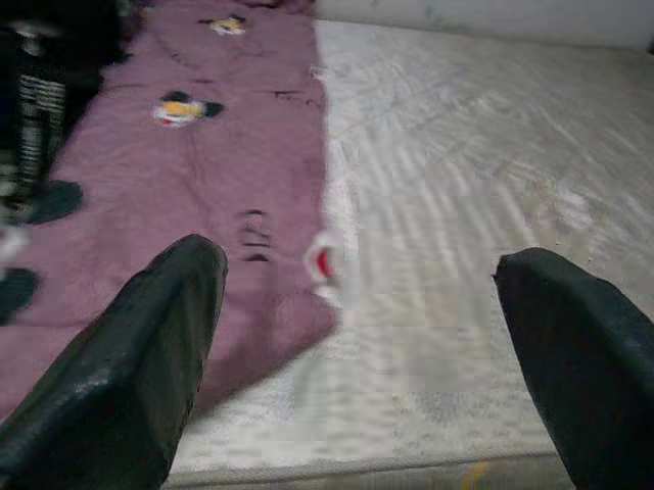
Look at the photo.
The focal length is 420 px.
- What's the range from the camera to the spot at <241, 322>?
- 41.7 centimeters
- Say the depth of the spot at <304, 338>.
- 47.5 centimeters
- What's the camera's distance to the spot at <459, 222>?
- 69.4 centimeters
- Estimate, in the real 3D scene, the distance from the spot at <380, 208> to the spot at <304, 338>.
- 29.7 centimeters
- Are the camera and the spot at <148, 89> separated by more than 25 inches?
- yes
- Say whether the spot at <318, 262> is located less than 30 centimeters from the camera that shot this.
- no
